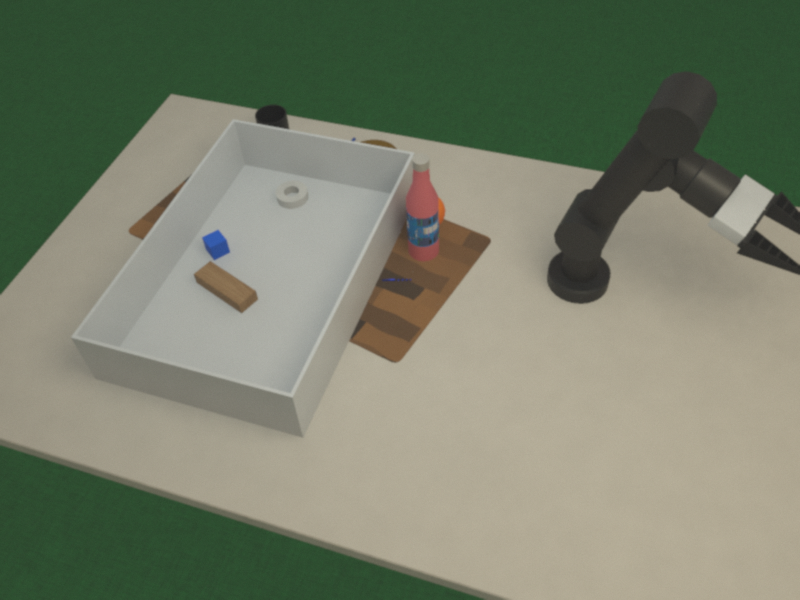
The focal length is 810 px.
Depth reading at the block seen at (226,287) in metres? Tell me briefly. Estimated at 1.51 meters.
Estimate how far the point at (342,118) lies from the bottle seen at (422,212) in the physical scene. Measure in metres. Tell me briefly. roughly 1.98 meters
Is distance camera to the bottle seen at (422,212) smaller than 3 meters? Yes.
